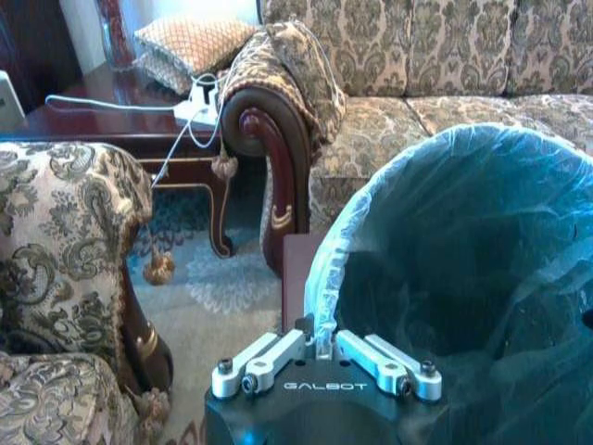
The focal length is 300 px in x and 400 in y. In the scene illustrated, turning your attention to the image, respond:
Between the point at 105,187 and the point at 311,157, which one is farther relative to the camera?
the point at 311,157

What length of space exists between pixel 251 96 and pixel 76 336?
71.1 cm

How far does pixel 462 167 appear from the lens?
8.78 inches

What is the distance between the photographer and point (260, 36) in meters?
1.30

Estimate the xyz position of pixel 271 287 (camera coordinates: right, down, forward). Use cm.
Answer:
(-12.7, 20.6, 133.2)

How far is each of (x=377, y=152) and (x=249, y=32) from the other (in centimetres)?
79.9

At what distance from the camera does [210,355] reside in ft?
3.69

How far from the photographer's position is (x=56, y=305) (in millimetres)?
621

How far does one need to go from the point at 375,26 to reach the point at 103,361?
148.6 cm

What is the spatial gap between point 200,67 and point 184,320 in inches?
31.28

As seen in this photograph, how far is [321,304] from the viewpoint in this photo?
167mm

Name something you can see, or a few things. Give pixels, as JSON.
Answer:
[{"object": "whitish liner bag", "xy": [445, 232]}]

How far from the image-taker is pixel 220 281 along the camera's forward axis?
1.36 metres

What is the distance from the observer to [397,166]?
19.8cm

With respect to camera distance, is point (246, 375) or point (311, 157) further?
point (311, 157)

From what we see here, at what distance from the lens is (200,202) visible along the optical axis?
170.9 cm

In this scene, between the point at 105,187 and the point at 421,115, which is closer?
the point at 105,187

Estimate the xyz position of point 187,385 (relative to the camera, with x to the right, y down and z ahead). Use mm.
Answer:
(-395, 422, 1058)
